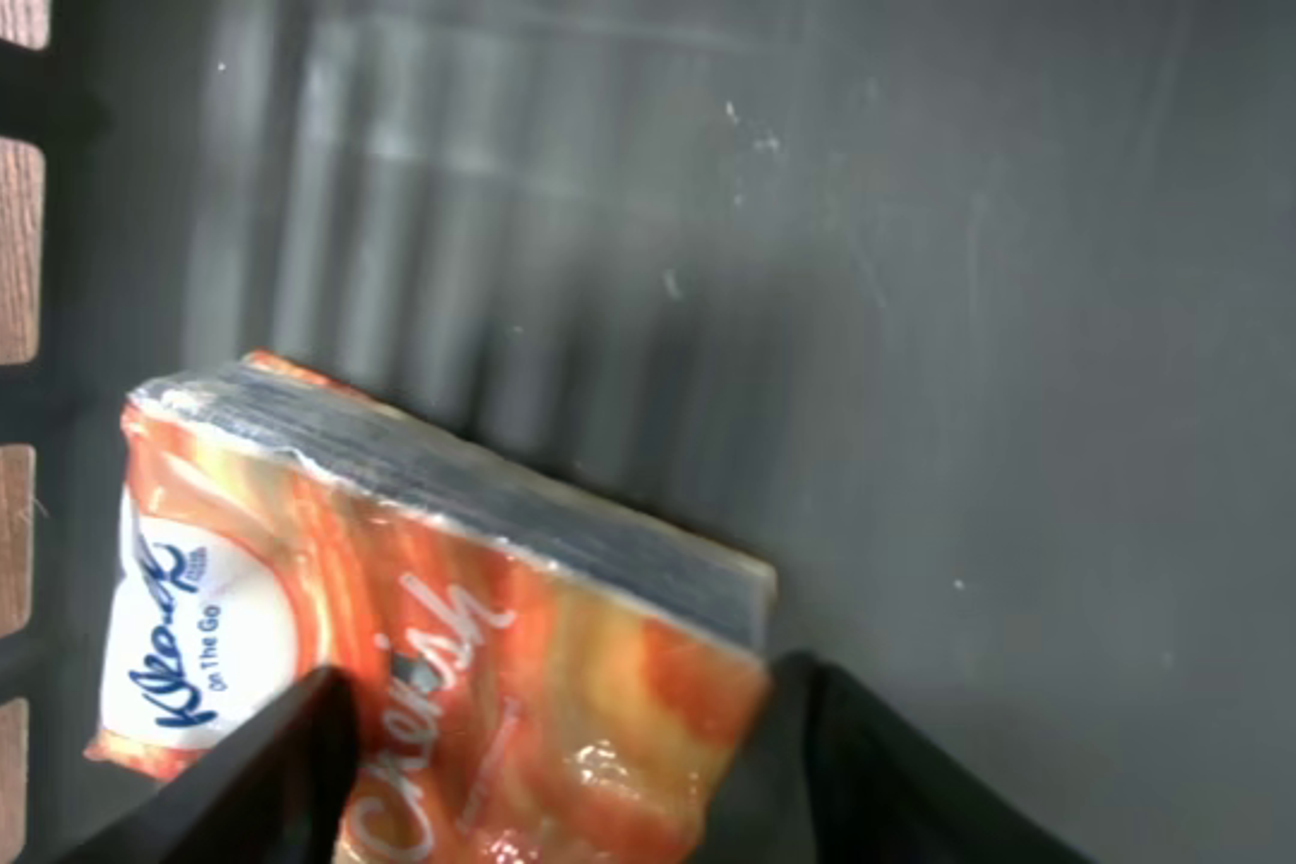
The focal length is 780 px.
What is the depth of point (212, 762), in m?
0.069
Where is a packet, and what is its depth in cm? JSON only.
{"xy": [536, 625], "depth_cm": 8.1}
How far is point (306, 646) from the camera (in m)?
0.086
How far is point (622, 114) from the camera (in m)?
0.096
